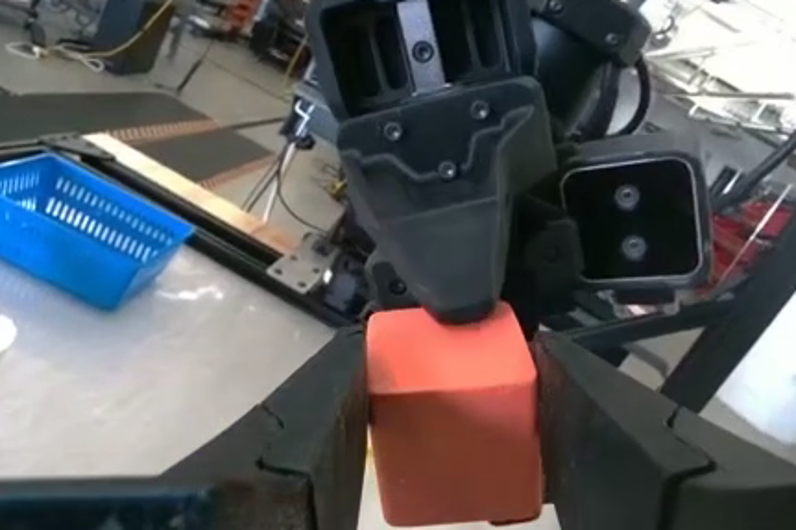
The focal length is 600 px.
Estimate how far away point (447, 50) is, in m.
0.178
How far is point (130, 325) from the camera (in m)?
0.497
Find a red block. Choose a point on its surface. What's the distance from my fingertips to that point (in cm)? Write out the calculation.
Where the fingertips would meet: at (452, 355), depth ≈ 11.0 cm
Red block: at (451, 373), depth ≈ 10.5 cm
Ahead = object depth − fingertip depth = 10.5 − 11.0 = -0.5 cm
Right of the fingertips ≈ -0.1 cm
Down from the fingertips ≈ 0.2 cm
Distance = √(ahead² + right² + down²) = √((-0.5)² + (-0.1)² + 0.2²) = 0.5 cm
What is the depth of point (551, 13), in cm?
22.8
